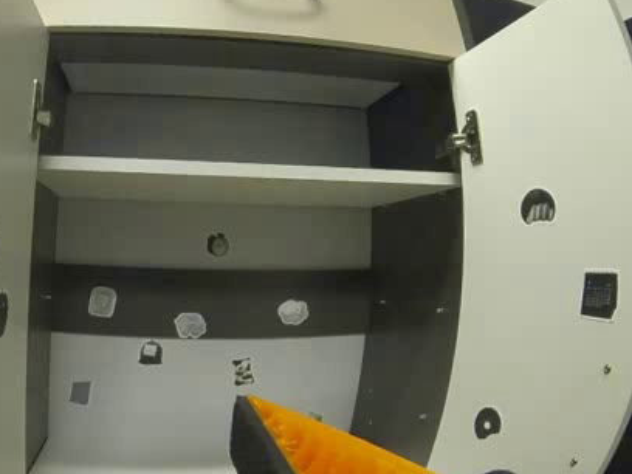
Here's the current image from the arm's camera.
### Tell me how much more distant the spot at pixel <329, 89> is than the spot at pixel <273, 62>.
0.12 m

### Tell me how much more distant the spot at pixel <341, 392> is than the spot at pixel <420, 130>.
0.12 m

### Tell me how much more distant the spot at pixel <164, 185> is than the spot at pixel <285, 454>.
0.40 m

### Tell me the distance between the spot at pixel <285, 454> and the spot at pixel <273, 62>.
0.53 m

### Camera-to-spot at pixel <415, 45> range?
0.55 m

